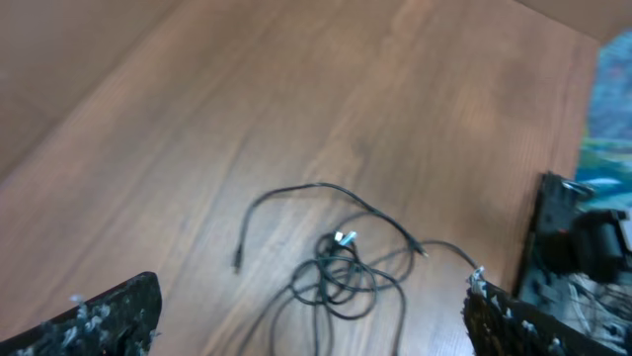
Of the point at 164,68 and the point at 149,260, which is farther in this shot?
the point at 164,68

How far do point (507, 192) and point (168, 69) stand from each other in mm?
626

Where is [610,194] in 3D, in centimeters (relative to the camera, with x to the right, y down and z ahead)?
(90.2, 4.8, 97.5)

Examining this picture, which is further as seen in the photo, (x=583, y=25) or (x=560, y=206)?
(x=583, y=25)

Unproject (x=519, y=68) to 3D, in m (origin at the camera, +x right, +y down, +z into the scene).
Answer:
(0.422, -0.229, 0.661)

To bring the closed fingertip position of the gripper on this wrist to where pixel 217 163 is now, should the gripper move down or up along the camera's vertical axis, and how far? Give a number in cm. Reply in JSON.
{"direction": "up", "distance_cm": 5.7}

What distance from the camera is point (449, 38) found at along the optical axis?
2.184 ft

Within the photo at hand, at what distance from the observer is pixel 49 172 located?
46.8 cm

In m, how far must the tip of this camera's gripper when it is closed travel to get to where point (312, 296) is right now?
0.383

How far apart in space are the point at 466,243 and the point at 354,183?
0.670 ft

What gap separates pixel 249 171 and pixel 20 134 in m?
0.328

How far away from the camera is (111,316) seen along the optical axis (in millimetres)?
72

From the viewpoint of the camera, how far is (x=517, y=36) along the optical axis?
2.281 feet

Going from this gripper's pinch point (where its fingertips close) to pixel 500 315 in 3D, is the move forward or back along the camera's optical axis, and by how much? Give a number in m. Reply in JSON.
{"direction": "back", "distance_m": 0.017}

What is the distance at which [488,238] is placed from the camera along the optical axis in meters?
0.520

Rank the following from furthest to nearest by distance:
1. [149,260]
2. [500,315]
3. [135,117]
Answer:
1. [135,117]
2. [149,260]
3. [500,315]

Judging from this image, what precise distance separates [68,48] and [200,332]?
1.458ft

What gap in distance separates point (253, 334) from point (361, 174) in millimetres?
286

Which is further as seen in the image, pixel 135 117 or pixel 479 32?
pixel 479 32

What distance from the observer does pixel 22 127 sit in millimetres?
453

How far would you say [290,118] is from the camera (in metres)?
0.549

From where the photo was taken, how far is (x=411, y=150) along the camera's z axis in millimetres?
558

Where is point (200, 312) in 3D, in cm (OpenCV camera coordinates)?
(-15.6, 18.0, 42.9)

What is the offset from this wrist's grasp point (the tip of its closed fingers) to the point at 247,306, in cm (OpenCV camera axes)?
(-9.5, 14.1, 34.4)

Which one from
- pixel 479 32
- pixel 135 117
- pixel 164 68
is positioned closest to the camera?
pixel 135 117

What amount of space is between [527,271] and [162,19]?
2.466 ft

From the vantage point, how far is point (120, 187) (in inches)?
18.66
